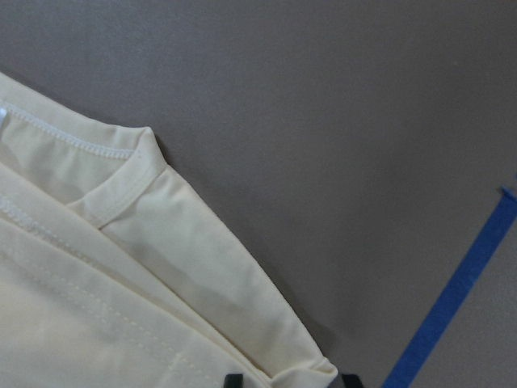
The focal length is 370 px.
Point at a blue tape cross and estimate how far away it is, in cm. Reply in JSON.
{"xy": [493, 234], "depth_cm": 17.6}
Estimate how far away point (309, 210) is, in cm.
18.2
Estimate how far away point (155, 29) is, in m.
0.193
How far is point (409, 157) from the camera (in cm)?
18.0
